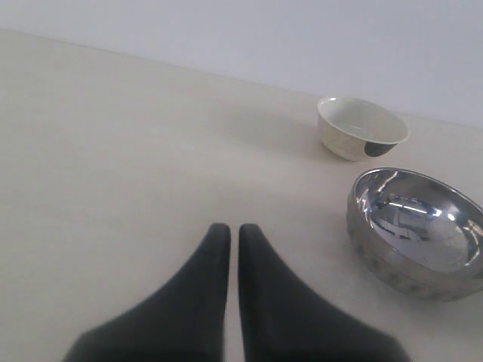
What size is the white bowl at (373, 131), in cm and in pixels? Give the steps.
Physical span ≈ 11.6 cm
Edge pixels: (318, 129), (407, 129)
Apparent span = 407 - 318 = 89 px
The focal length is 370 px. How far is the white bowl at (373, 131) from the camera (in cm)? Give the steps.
Distance = focal length · physical span / apparent span = 370 · 11.6 / 89 = 48.2 cm
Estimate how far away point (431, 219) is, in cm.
40.0
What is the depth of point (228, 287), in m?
0.087
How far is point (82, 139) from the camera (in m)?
0.441
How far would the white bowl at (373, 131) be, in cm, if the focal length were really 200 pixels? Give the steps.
Distance = focal length · physical span / apparent span = 200 · 11.6 / 89 = 26.1 cm
